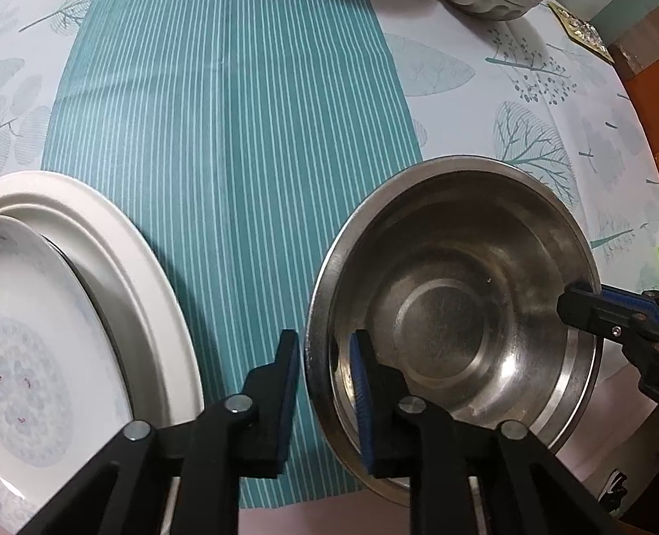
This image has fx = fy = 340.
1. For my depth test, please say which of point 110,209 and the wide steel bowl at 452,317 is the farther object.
wide steel bowl at 452,317
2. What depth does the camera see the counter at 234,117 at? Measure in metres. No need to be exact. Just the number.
0.16
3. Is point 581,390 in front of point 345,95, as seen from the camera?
Yep.
